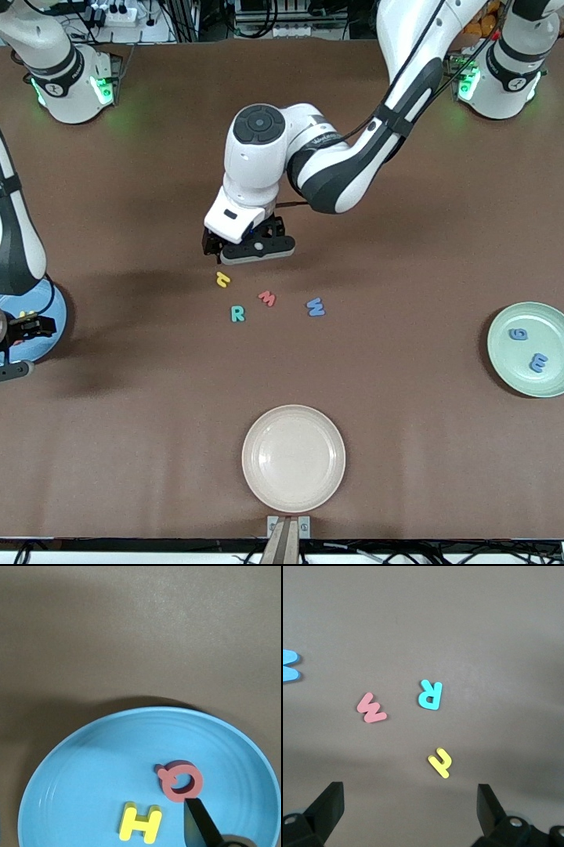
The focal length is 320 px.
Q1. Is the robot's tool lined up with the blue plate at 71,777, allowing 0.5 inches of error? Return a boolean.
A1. False

